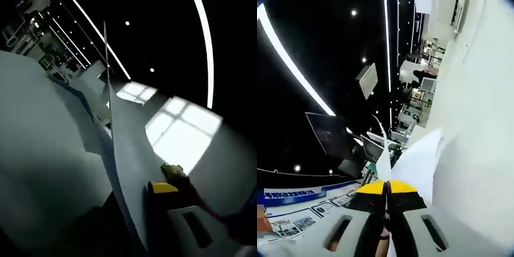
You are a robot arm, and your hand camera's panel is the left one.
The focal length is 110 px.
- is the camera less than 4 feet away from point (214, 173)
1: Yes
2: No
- 2
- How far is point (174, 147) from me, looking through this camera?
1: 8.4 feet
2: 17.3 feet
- 1
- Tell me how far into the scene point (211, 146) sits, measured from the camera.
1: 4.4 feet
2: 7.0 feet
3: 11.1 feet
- 2
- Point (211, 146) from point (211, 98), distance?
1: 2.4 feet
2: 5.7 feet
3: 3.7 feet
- 3
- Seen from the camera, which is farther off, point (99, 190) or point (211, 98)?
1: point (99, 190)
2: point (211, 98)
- 2
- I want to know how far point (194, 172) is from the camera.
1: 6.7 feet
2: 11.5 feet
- 1
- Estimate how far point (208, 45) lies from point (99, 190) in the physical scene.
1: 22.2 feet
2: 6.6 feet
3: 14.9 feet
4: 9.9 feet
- 2
